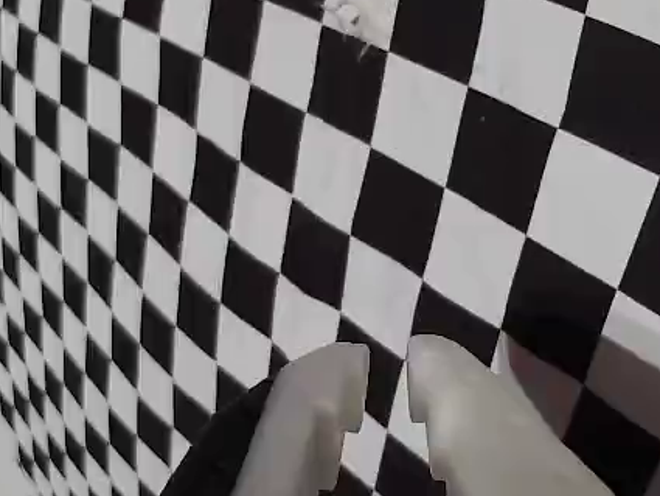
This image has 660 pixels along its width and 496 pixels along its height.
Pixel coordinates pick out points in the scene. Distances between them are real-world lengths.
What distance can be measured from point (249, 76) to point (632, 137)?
3.87 inches

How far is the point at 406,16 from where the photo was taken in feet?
0.512

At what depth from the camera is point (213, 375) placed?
236 mm

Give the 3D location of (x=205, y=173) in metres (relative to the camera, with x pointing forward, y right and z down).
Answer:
(0.218, -0.032, -0.019)

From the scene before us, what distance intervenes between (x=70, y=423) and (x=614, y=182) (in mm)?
274

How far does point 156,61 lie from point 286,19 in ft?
0.189

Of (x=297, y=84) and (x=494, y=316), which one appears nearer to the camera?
(x=494, y=316)

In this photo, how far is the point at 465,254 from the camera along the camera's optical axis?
0.159 meters

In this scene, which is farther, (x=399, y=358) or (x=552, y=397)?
(x=399, y=358)

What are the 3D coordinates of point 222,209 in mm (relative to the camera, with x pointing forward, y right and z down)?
(215, -27, -10)

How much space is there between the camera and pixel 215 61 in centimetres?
20.4

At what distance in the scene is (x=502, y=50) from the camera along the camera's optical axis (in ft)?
0.465

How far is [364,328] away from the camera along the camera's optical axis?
185 mm

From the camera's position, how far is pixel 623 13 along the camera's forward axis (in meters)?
0.122

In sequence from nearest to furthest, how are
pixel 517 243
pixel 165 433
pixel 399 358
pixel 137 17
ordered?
1. pixel 517 243
2. pixel 399 358
3. pixel 137 17
4. pixel 165 433

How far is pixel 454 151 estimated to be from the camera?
15.5 centimetres

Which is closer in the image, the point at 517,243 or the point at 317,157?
the point at 517,243

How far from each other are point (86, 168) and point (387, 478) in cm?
14.6

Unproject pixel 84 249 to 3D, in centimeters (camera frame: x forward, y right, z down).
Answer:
(28.8, -8.5, 0.1)

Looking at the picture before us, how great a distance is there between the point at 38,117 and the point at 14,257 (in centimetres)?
7.9

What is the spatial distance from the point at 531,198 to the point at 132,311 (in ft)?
0.522

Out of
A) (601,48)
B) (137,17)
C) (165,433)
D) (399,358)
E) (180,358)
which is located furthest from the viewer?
(165,433)

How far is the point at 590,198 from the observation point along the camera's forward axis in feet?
0.444
